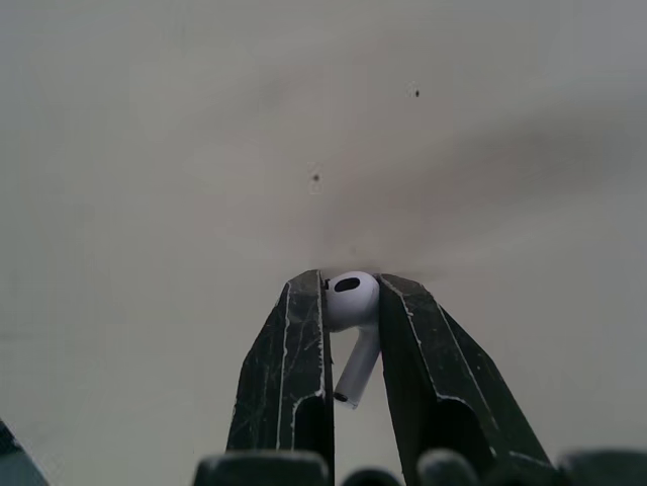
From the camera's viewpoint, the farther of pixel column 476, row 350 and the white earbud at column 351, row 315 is the white earbud at column 351, row 315.
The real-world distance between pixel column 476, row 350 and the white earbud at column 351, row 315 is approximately 3.1 centimetres.
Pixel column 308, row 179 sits 10.1 centimetres from the camera.
